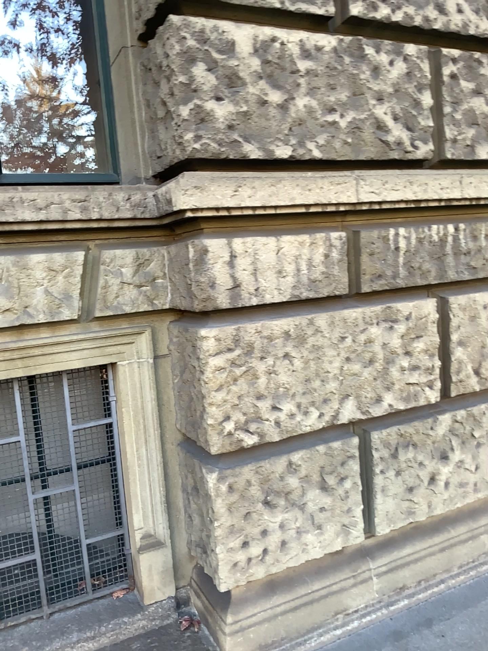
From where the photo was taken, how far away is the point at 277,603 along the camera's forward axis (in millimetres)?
2064

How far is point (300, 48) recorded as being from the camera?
76.1 inches

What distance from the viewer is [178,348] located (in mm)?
2055

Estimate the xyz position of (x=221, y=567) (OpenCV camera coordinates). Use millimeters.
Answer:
(-79, 905, 1964)

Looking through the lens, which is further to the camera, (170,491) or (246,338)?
(170,491)

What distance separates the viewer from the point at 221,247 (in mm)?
1882

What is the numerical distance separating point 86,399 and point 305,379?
90 cm

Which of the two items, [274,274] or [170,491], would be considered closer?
[274,274]

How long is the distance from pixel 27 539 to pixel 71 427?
462mm

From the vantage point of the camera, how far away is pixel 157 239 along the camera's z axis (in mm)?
2021

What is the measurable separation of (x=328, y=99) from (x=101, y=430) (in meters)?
1.59

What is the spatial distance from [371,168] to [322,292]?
52cm

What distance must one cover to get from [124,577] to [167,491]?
43 centimetres

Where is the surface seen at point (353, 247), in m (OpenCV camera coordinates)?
(0.43, -0.28, 2.10)

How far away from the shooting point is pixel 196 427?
6.51 ft

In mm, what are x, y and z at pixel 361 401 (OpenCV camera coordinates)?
(474, 335, 2168)

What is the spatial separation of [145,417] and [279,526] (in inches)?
26.4

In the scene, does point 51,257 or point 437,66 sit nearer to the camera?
point 51,257

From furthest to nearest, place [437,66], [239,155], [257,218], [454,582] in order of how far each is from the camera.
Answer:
[454,582], [437,66], [257,218], [239,155]

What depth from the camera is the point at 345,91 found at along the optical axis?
2.04m

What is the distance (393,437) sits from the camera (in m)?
2.27

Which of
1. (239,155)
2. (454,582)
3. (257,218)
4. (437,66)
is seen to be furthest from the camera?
(454,582)

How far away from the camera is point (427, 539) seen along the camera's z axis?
7.87 feet
